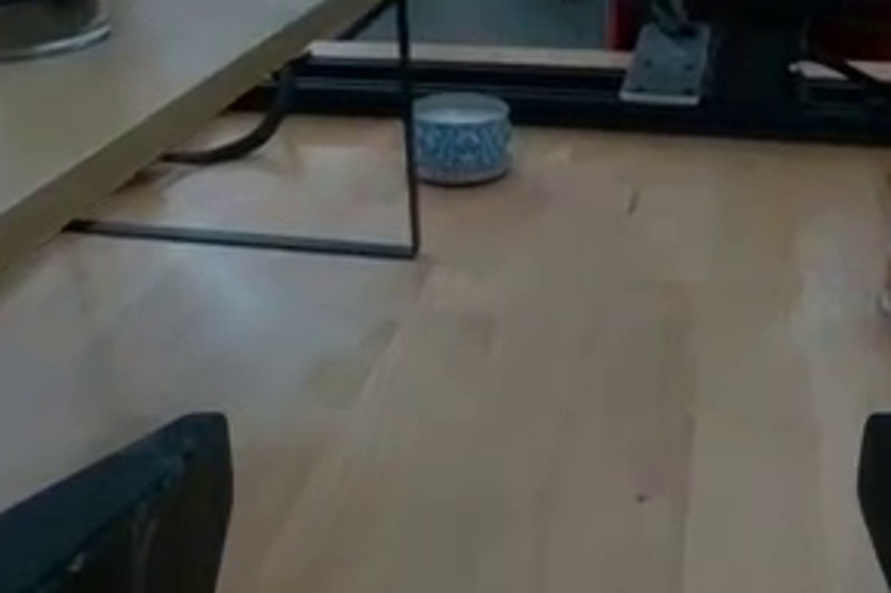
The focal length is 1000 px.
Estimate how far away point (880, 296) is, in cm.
45.4
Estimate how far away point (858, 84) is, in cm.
64.9
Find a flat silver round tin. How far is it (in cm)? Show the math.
Pixel: (462, 139)
Endpoints: (416, 139), (508, 139)
Size in pixels = 508 − 416 = 92 px
Real size ≈ 5.4 cm
Depth = focal length × real size ÷ size in pixels = 1000 × 5.4 ÷ 92 = 58.7 cm
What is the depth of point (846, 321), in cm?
43.8
